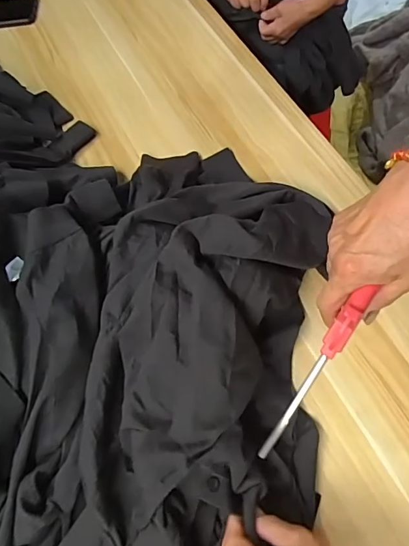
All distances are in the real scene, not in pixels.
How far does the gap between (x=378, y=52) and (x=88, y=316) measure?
1364 millimetres

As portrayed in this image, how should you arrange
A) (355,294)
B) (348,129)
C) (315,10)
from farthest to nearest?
(348,129)
(315,10)
(355,294)

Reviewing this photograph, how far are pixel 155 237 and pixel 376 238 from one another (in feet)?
0.84

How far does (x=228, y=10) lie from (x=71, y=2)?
303 mm

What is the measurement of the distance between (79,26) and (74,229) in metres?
0.51

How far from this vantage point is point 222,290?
0.44 meters

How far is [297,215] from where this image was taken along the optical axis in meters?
0.52

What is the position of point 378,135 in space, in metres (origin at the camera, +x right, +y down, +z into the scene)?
(0.574, -0.455, 1.359)

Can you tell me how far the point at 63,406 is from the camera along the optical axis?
0.43 m

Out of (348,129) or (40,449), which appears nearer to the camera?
(40,449)

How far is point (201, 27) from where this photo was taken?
739mm

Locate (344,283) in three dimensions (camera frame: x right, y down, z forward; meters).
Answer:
(0.111, 0.008, 0.331)

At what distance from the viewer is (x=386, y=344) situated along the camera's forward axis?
508 mm

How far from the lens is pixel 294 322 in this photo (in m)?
0.51

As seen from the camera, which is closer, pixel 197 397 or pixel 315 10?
pixel 197 397

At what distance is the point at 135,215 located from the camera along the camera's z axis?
496 millimetres

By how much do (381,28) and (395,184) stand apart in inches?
53.69

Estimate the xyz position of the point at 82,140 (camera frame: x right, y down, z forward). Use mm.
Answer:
(-188, -207, 662)

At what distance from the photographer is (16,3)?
802 millimetres

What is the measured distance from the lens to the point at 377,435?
468 millimetres

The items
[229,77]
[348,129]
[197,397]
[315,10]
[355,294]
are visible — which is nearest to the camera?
[355,294]

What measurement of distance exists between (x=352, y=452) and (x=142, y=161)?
47.2cm

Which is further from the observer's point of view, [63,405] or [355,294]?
[63,405]
